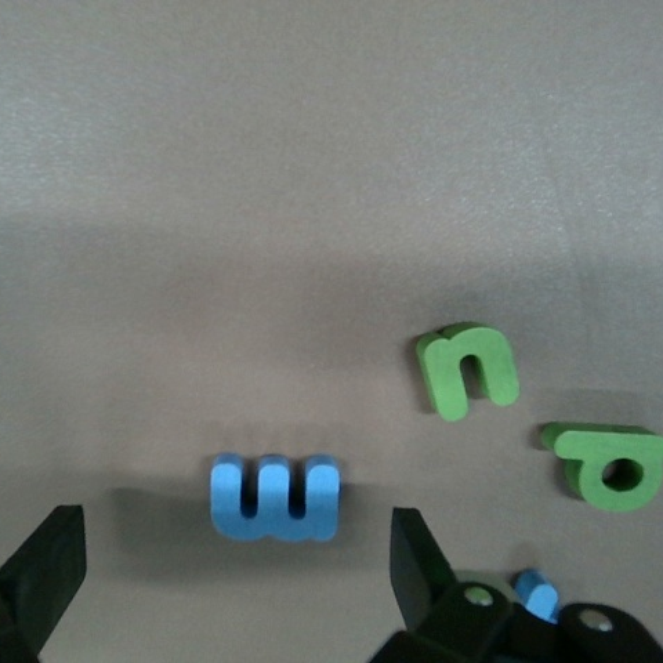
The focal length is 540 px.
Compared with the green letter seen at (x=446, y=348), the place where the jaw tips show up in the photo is lower.
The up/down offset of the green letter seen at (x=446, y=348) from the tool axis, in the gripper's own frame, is 6.1 cm up.
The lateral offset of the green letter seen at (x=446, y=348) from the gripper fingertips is 5.7 cm to the right.
